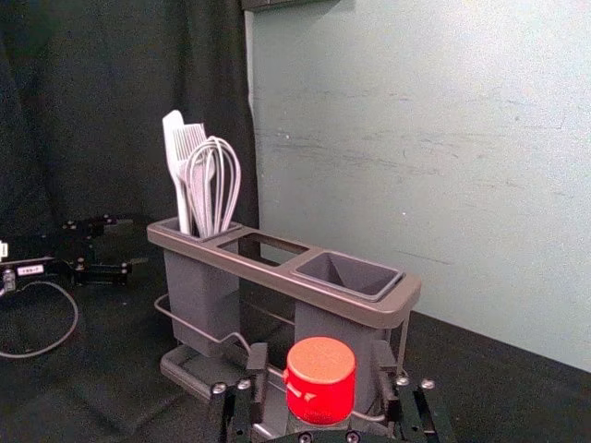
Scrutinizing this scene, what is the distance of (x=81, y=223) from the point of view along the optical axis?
0.43 metres

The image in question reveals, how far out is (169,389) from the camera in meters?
0.35

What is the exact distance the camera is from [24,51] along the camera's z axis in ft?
2.23

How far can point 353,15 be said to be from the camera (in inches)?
28.93

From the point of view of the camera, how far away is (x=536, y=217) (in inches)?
24.86

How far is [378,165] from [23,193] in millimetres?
728

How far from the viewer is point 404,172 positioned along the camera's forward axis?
0.76m

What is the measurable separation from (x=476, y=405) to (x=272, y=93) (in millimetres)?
787

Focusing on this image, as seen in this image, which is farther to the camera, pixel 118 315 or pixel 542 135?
pixel 542 135

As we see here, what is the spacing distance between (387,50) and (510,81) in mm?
233

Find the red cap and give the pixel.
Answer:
(320, 374)

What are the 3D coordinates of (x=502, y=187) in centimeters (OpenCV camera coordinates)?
(37.5, -6.2, 65.1)

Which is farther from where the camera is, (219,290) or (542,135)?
(542,135)

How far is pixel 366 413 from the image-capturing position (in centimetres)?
24.7

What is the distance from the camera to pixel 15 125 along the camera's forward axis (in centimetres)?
68.0

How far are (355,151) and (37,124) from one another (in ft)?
2.15

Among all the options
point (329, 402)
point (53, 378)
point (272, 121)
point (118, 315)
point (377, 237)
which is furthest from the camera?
point (272, 121)

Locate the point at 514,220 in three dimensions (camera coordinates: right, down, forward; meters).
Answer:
(0.397, -0.004, 0.653)
